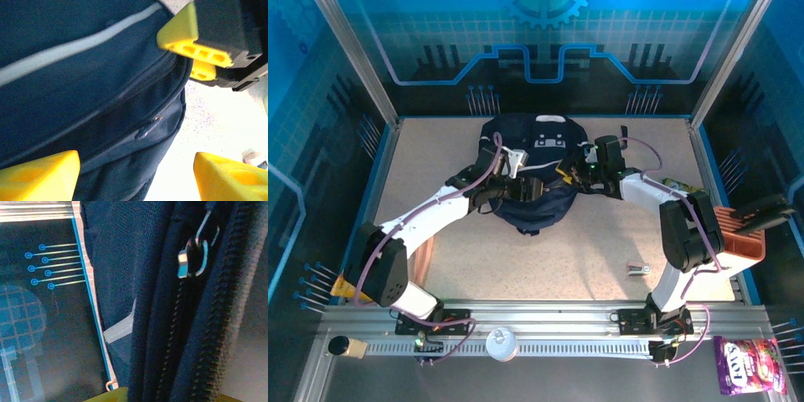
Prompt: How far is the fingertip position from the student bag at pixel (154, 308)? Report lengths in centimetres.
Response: 4.1 cm

